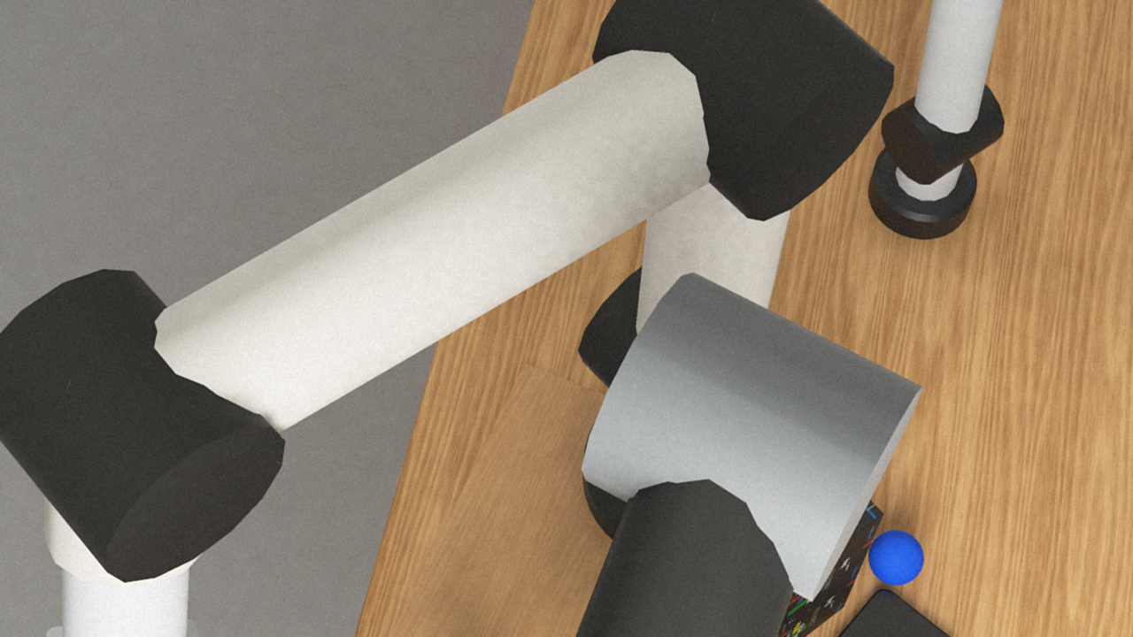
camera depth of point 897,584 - 1.37 metres
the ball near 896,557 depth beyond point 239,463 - 0.45 metres
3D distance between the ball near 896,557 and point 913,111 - 0.34 metres
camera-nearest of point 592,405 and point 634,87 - Point 634,87
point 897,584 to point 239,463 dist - 0.62 metres
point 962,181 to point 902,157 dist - 0.08 metres
